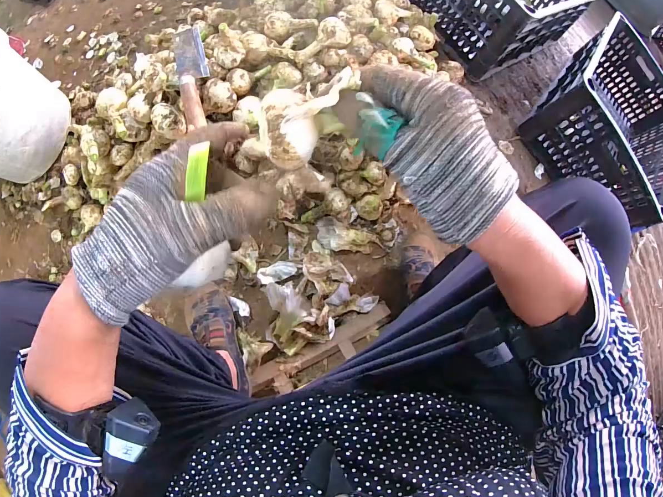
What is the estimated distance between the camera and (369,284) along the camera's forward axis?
0.660 meters

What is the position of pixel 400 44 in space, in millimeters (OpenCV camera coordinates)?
(125, -331, 481)

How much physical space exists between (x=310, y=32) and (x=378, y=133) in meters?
0.432

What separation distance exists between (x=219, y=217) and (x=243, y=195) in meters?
0.018

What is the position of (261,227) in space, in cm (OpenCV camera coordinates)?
(-13.1, -3.9, 63.0)

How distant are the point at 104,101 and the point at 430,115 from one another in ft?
1.794

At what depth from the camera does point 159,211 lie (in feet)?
0.553

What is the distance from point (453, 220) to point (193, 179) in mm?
144

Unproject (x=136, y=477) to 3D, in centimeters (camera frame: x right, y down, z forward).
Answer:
(-17.9, 23.0, 23.6)

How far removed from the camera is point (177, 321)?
60.0 centimetres

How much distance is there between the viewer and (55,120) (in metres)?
0.506

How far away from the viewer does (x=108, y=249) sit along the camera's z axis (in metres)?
0.156

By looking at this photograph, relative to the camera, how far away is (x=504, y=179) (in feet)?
0.546

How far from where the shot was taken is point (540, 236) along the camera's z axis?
7.01 inches

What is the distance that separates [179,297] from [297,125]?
0.510 meters

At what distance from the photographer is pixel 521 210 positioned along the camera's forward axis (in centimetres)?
18.2

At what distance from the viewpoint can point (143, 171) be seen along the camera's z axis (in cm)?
17.5

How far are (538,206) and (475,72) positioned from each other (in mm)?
436
